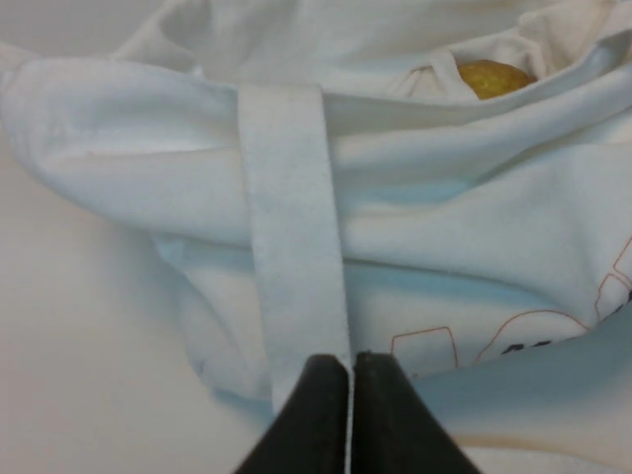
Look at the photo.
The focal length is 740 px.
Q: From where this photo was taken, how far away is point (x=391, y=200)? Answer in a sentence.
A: The camera is 22.6 cm from point (x=391, y=200).
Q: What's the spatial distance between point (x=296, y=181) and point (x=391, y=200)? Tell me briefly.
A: Looks like 3.6 cm.
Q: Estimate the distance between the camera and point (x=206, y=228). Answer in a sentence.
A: That's 21.7 cm.
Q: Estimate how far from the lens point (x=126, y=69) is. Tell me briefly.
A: Roughly 22.0 cm from the viewpoint.
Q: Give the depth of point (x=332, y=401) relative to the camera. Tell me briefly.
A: About 9.7 cm from the camera.
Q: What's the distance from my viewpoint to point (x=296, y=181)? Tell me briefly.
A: Around 20.5 cm.
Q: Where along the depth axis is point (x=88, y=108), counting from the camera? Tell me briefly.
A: Depth: 22.4 cm.
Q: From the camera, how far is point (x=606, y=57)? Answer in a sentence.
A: It's roughly 23.7 cm from the lens.
